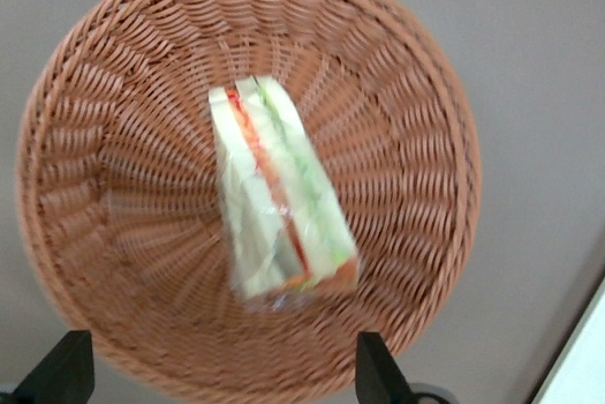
Is the sandwich at pixel (275, 195) inside 4 centimetres of the manipulator's finger tips? Return a boolean. -> False
If I'm looking through this camera, how far away is the basket at pixel (97, 144), in centimeters? -> 31.5
Left or right: where is the basket at pixel (97, 144) relative to the jaws? -> left
